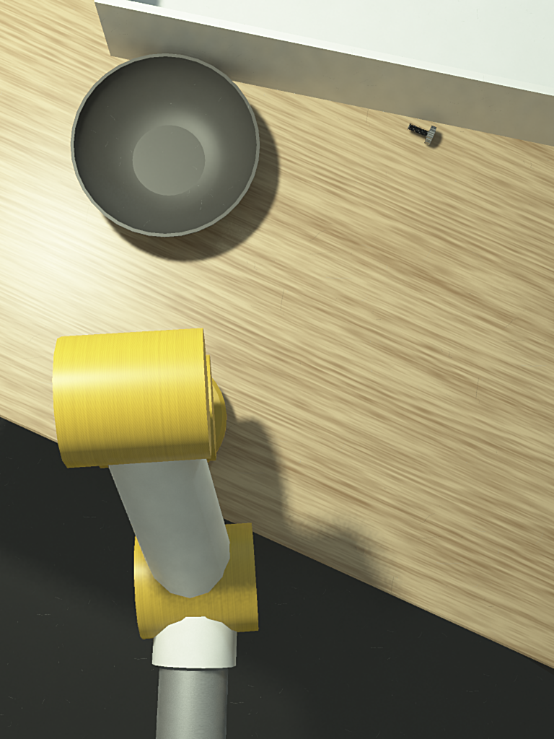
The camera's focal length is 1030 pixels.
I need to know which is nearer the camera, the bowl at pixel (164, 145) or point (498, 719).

bowl at pixel (164, 145)

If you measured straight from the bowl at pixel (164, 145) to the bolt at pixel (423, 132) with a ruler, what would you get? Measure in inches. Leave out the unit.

10.3

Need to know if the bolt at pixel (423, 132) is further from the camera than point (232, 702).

no

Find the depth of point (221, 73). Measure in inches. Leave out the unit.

39.1

